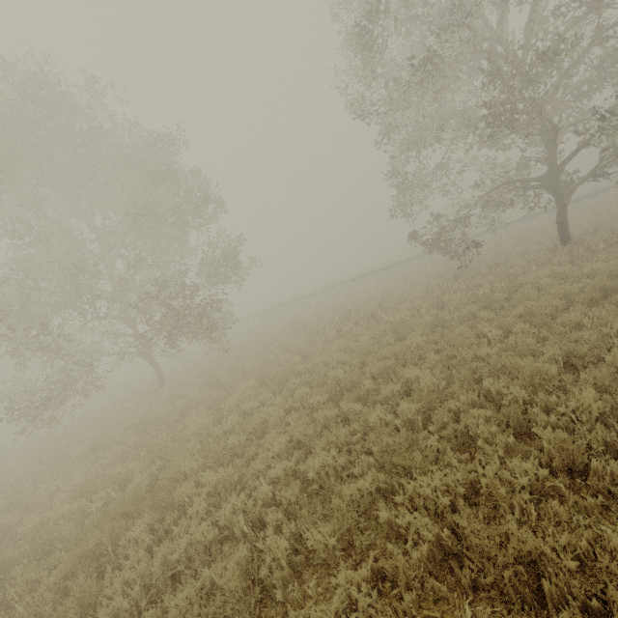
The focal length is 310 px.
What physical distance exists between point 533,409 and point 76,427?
19.7 meters

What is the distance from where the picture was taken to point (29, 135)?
13617 millimetres

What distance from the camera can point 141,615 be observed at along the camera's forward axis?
167 inches

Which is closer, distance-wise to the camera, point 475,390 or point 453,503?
point 453,503

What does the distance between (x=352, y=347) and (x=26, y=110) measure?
15.8 m

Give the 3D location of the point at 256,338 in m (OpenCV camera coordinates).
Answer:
(-3.62, 2.03, 21.28)

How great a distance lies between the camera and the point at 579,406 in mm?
4820

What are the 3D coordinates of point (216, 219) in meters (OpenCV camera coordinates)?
(-4.98, -4.82, 16.67)

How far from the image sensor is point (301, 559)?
14.1ft

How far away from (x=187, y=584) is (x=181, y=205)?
1591cm

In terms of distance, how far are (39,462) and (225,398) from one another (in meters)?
8.87

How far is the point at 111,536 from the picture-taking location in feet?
18.9

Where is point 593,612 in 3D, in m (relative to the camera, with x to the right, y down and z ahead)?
(2.51, 2.68, 2.73)

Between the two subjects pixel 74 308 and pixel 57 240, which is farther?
pixel 57 240

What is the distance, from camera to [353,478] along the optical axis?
16.5 ft

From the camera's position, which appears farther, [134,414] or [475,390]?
[134,414]

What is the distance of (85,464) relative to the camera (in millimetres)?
10312

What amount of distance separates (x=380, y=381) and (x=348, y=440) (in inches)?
86.9

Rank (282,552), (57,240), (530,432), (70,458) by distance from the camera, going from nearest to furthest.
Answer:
(282,552), (530,432), (70,458), (57,240)

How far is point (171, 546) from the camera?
5.10m

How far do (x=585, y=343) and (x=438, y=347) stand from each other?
3.32 m

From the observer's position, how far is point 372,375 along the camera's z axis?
902cm

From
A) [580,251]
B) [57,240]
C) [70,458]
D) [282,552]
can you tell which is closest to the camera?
[282,552]
